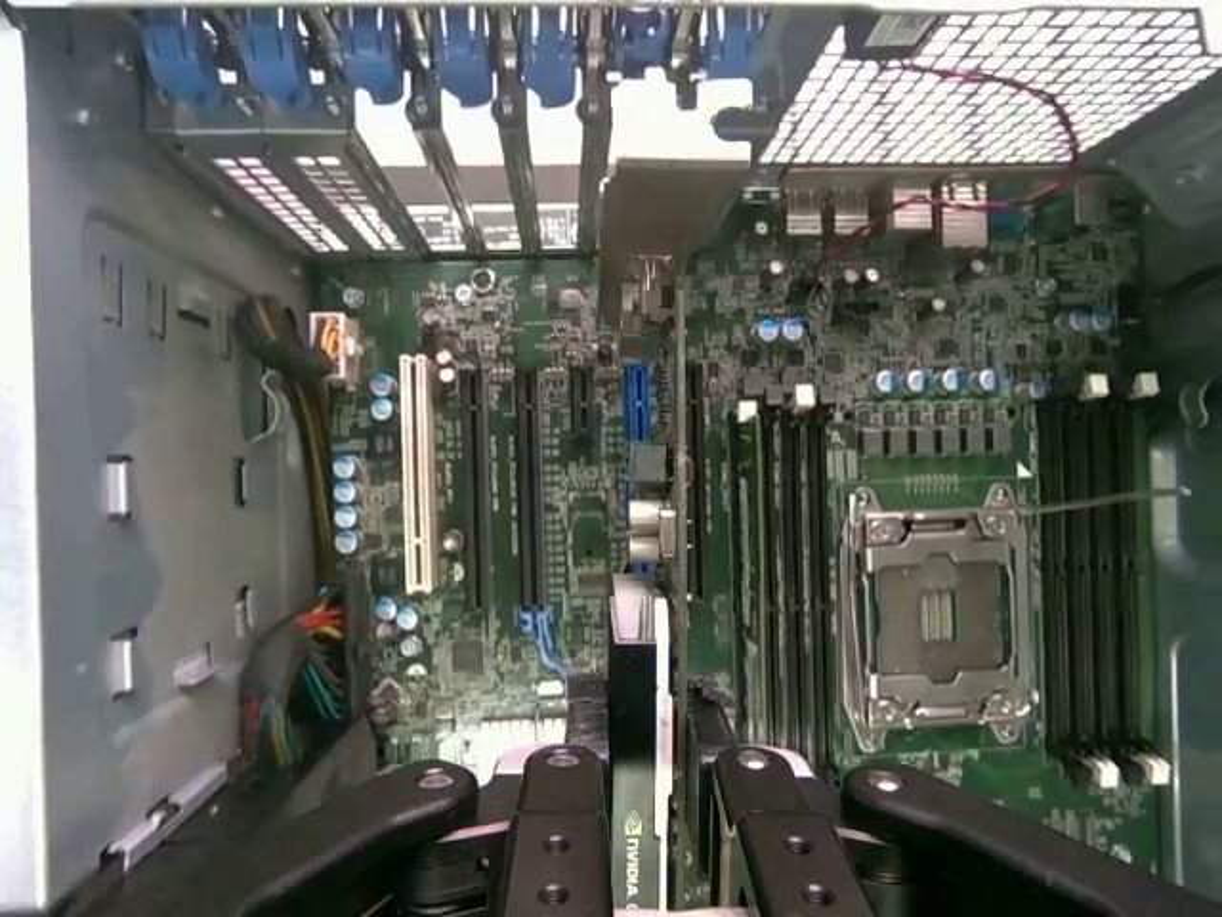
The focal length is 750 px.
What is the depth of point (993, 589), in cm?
29.7
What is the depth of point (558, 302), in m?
0.29
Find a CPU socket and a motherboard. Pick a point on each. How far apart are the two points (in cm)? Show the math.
CPU socket: at (936, 593), depth ≈ 29.5 cm
Motherboard: at (892, 415), depth ≈ 29.6 cm
Difference in the image plane ≈ 7.2 cm
Depth difference = 29.6 − 29.5 = 0.1 cm
Straight-line distance = √(difference in the image plane² + depth difference²) = √(7.2² + 0.1²) = 7.2 cm
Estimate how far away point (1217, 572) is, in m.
0.28
